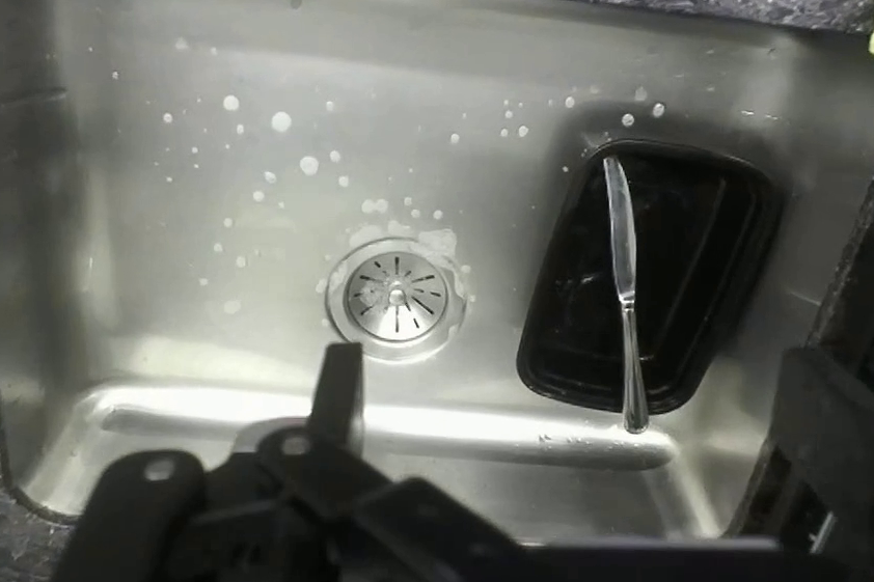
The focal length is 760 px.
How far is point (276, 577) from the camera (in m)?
0.116
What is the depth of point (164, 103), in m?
0.558
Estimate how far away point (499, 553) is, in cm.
8.6
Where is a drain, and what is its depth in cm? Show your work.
Location: (395, 303)
Endpoints: (333, 319), (455, 281)
Size in the image = √((455 − 333)² + (319 − 281)²) = 128 px
Actual size ≈ 10.8 cm
Depth = focal length × actual size ÷ size in the image = 760 × 10.8 ÷ 128 = 64.1 cm
